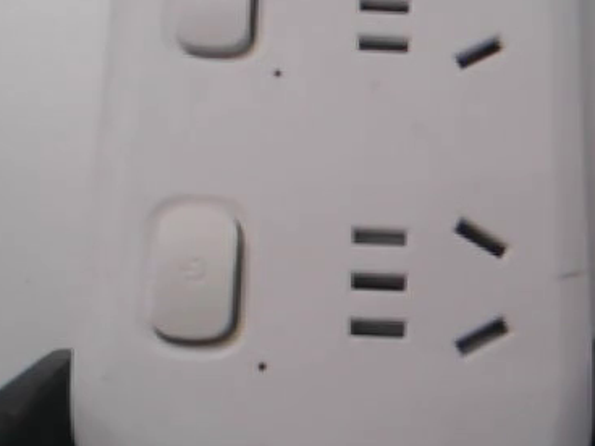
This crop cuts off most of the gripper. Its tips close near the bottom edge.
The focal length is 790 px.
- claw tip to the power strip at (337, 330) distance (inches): 1.0
